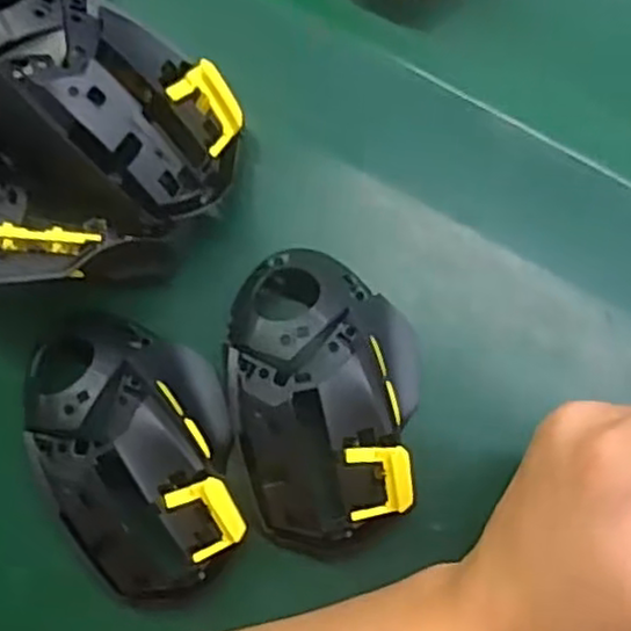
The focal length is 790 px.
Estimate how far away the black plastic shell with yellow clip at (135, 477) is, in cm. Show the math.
Edge pixels: (133, 324), (133, 604)
Physical span ~ 10.7 cm
Span in the image = 604 - 324 = 280 px
Distance from the camera = focal length * physical span / span in the image = 790 * 10.7 / 280 = 30.2 cm
